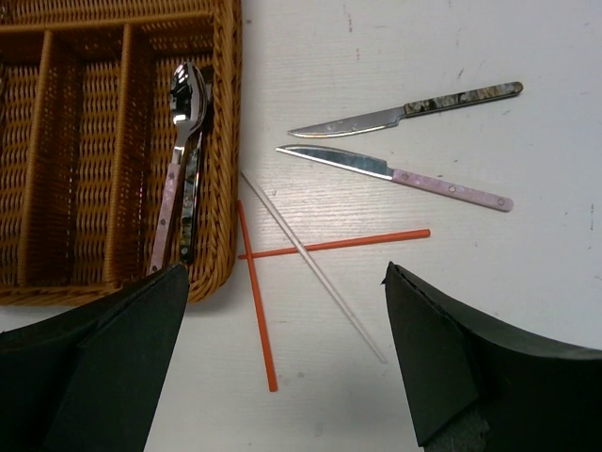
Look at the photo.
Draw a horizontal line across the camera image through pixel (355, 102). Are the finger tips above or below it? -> below
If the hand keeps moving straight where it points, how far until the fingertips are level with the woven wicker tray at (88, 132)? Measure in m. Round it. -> 0.25 metres
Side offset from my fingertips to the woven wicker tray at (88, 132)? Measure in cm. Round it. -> left: 23 centimetres
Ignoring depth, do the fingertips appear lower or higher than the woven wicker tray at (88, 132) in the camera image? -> lower
